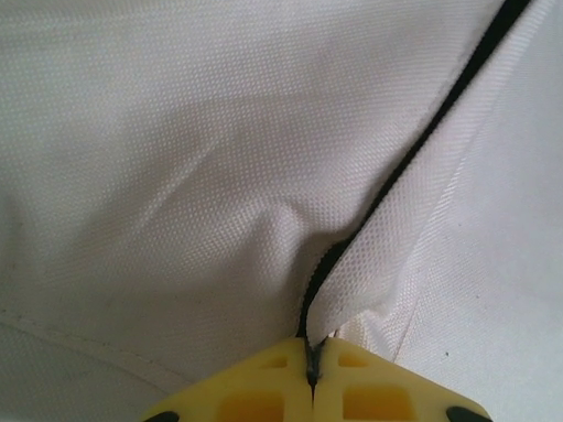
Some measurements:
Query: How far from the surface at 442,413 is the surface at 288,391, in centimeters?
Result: 2.4 centimeters.
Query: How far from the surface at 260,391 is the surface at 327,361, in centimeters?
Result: 1.5 centimeters.
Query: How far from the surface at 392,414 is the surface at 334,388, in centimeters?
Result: 1.1 centimeters.
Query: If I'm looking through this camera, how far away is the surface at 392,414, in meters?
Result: 0.071 meters.
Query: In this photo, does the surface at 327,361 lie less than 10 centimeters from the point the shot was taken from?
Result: Yes.
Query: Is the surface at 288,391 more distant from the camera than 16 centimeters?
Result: No.
